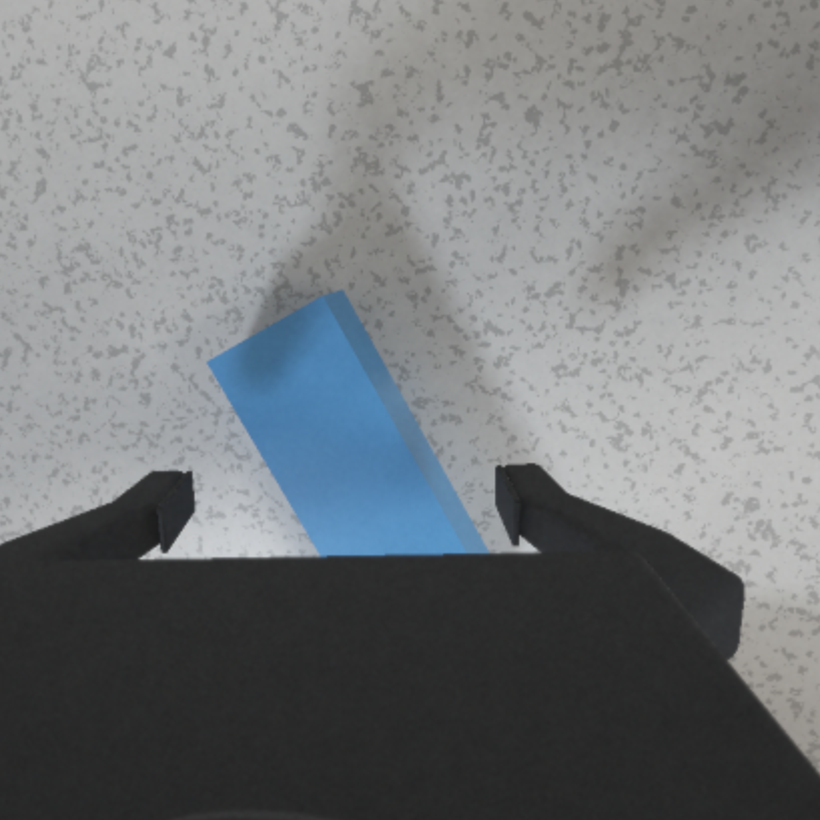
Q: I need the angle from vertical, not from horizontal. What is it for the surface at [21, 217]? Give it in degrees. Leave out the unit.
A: 90
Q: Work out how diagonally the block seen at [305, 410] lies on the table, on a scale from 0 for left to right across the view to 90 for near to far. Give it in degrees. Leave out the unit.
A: 61
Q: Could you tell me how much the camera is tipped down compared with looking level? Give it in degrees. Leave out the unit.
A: 74
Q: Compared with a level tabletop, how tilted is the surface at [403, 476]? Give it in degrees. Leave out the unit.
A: 0
